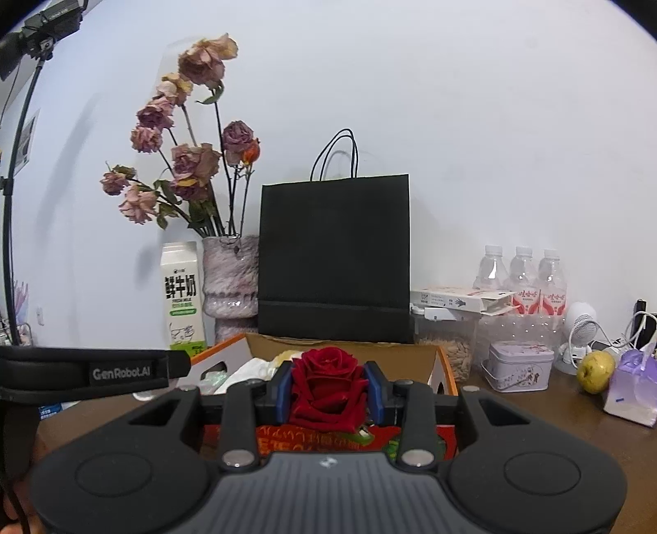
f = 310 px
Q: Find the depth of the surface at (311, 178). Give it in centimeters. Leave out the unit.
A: 57.2
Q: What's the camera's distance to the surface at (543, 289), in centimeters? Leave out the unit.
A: 45.4
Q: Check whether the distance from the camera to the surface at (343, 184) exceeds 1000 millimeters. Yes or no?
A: no
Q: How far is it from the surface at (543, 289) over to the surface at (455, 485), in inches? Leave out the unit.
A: 21.6
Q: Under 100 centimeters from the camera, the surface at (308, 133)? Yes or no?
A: yes
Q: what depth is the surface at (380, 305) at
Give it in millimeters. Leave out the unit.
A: 457
